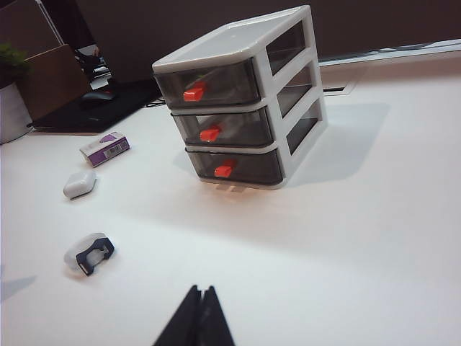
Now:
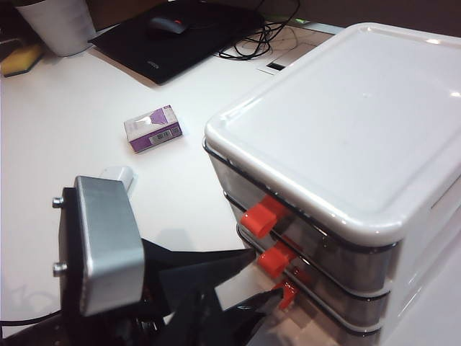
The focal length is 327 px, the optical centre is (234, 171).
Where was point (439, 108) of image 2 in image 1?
[264, 26]
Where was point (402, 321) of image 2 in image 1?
[298, 168]
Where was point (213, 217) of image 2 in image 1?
[168, 174]
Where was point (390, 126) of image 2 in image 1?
[244, 36]
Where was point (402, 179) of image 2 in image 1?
[250, 41]
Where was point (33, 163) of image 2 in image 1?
out of view
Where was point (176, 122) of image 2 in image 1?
[124, 137]
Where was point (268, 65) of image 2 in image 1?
hidden
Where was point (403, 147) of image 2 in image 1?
[250, 37]
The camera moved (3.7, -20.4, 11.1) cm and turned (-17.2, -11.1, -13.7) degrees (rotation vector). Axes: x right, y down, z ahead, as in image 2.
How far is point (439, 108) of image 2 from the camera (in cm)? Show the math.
In image 1: (264, 26)
Lens distortion: small
With the camera's turn undone = (264, 26) rotated by (17.2, 11.1, 13.7) degrees = (401, -102)
Parallax in y = -102 - 108 = -210 px
Pixels from centre = -102 - 171 = -273 px
Depth = (focal length * move down - pixels from centre * move ahead) / parallax = (327 * (-20.4) - (-273) * 11.1) / (-210) = (-6670.8 - (-3030.3)) / (-210) = -3640.5 / (-210) = 17.3 cm
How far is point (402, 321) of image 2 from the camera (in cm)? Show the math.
In image 1: (298, 168)
Lens distortion: small
With the camera's turn undone = (298, 168) rotated by (17.2, 11.1, 13.7) degrees = (383, 89)
Parallax in y = 89 - 321 = -232 px
Pixels from centre = 89 - 171 = -82 px
Depth = (focal length * move down - pixels from centre * move ahead) / parallax = (327 * (-20.4) - (-82) * 11.1) / (-232) = (-6670.8 - (-910.2)) / (-232) = -5760.6 / (-232) = 24.8 cm
